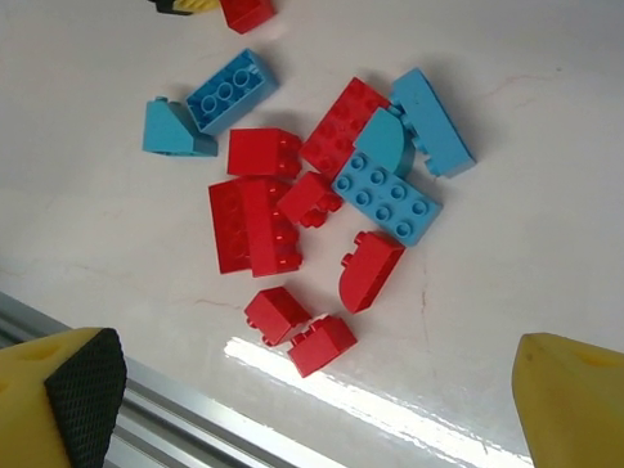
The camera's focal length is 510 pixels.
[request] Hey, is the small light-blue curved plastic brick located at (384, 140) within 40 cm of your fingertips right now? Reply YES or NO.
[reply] YES
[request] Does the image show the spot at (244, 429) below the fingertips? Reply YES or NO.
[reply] YES.
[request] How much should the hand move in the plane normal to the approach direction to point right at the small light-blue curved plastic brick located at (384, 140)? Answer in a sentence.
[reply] In the tool frame, pointing the fingers straight at the small light-blue curved plastic brick located at (384, 140) calls for a shift of 4.2 cm right and 4.8 cm down.
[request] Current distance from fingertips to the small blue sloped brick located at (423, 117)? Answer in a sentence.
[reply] The small blue sloped brick located at (423, 117) is located 22.2 cm from the end effector's fingertips.
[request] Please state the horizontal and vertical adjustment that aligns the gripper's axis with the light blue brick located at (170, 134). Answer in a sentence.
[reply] The sideways and vertical offset from the gripper's axis to the light blue brick located at (170, 134) is 10.6 cm left and 7.0 cm down.
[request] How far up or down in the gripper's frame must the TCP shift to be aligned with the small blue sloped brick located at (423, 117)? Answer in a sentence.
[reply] The up/down move of the end effector in its own frame that lines it up with the small blue sloped brick located at (423, 117) is 3.2 cm down.
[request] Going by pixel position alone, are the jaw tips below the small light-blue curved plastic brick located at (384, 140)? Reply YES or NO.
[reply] YES.
